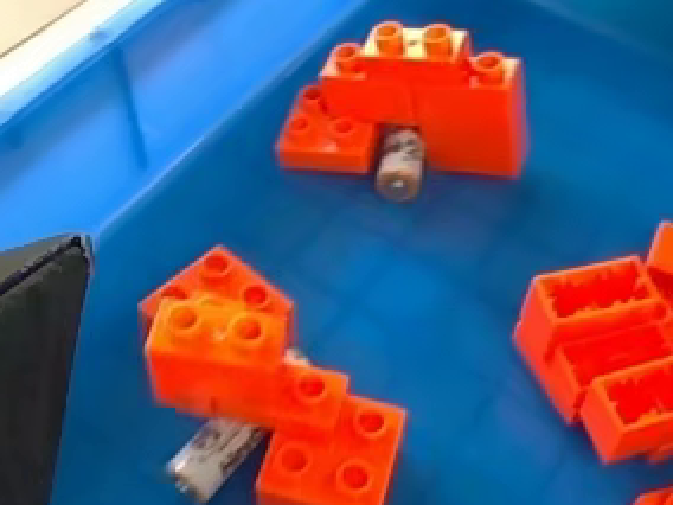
blue bin visible? Yes or no?
=> Yes
Which has the lower depth value, the surface at (532, 247) or the surface at (593, 468)?
=> surface at (593, 468)
